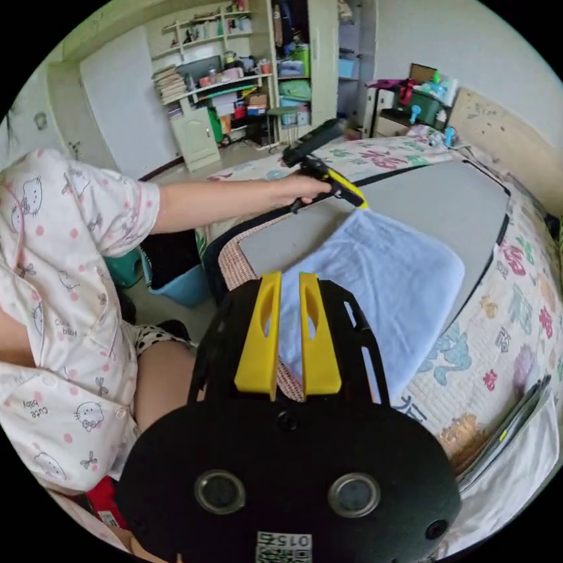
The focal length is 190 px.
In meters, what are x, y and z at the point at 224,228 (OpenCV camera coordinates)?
(-0.154, -0.145, 0.482)

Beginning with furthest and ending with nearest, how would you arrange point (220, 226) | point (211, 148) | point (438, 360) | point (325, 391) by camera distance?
point (211, 148)
point (220, 226)
point (438, 360)
point (325, 391)

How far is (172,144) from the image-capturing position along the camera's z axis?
2365 millimetres

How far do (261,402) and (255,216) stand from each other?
479 mm

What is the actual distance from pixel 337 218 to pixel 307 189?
14.5cm

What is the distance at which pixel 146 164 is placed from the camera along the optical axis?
7.863 ft

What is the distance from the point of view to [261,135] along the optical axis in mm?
2383

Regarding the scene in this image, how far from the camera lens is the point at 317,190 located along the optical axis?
0.34 m

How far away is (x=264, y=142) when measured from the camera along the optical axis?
245.6 centimetres

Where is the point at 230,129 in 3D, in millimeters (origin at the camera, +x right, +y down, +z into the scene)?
(-844, -2439, 2344)

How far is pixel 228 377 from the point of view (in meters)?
0.06

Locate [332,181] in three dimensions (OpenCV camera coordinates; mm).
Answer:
(103, -203, 340)

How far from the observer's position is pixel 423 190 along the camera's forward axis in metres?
0.58

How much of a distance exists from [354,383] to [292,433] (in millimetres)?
30

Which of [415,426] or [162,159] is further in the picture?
[162,159]

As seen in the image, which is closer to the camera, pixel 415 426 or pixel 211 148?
pixel 415 426

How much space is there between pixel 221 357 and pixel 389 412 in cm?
6.4

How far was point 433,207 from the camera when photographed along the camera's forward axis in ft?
1.68

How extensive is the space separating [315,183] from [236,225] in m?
0.23

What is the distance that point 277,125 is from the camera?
229.4 cm

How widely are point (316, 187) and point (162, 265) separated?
0.91 meters

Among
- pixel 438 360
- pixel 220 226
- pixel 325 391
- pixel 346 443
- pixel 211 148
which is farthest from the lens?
pixel 211 148

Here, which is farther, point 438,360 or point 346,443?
point 438,360
